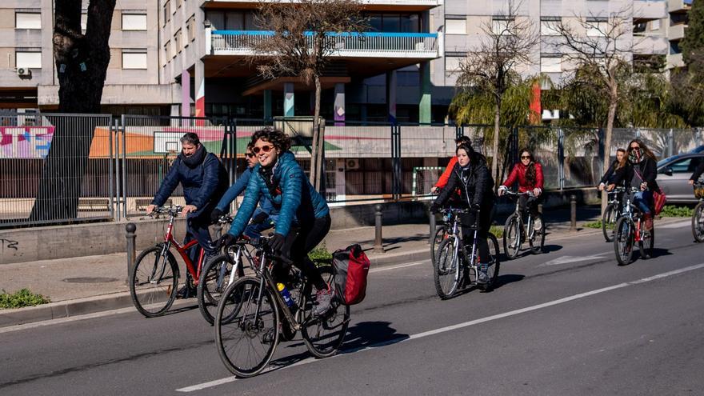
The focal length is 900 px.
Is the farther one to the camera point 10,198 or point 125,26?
point 125,26

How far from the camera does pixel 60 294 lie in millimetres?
11602

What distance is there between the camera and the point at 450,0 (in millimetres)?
58844

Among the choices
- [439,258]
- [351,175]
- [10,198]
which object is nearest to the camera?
[439,258]

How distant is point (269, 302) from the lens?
7078 millimetres

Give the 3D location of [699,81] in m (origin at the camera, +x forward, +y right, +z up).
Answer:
(41.25, 16.02, 5.38)

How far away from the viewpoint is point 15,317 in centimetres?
1009

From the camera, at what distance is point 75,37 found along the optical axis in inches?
687

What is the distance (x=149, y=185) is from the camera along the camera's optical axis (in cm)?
1686

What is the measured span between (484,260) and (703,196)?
25.2 feet

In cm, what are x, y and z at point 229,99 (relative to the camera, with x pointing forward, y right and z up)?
(5569, -764, 612)

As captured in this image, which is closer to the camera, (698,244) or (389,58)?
(698,244)

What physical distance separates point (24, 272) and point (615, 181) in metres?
9.40

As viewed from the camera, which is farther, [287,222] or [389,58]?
[389,58]

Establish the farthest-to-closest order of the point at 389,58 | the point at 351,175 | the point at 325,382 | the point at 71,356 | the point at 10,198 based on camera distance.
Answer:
the point at 389,58 > the point at 351,175 > the point at 10,198 > the point at 71,356 > the point at 325,382

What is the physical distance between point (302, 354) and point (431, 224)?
25.9 ft

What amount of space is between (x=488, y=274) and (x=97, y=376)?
17.9ft

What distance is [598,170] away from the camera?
91.4 feet

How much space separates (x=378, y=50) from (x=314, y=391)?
42256 mm

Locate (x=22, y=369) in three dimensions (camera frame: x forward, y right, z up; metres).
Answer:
(7.66, -2.82, -1.46)

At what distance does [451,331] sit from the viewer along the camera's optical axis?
8812 mm

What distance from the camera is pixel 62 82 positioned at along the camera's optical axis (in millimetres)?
17781

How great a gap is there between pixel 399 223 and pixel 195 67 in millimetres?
31213
